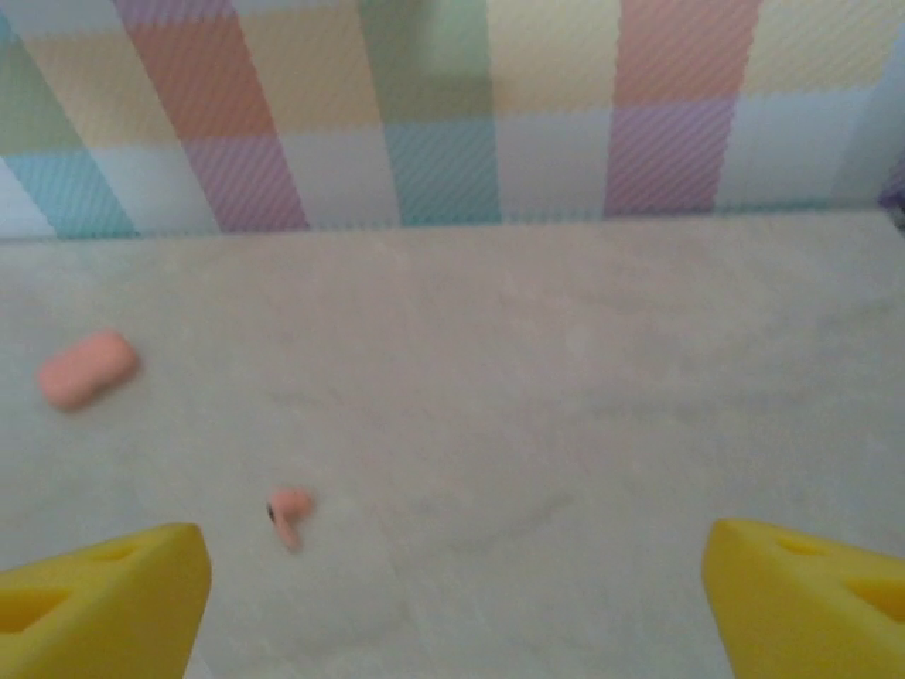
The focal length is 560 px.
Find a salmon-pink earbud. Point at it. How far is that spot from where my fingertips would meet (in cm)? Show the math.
Where the fingertips would meet: pixel (454, 551), depth ≈ 9.3 cm
Salmon-pink earbud: pixel (290, 505), depth ≈ 29.1 cm
Forward = object depth − fingertip depth = 29.1 − 9.3 = 19.8 cm
Right of the fingertips ≈ -8.3 cm
Down from the fingertips ≈ 5.1 cm
Distance = √(forward² + right² + down²) = √(19.8² + (-8.3)² + 5.1²) = 22.1 cm
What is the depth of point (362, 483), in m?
0.31
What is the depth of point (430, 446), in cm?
31.8
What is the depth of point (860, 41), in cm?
36.7
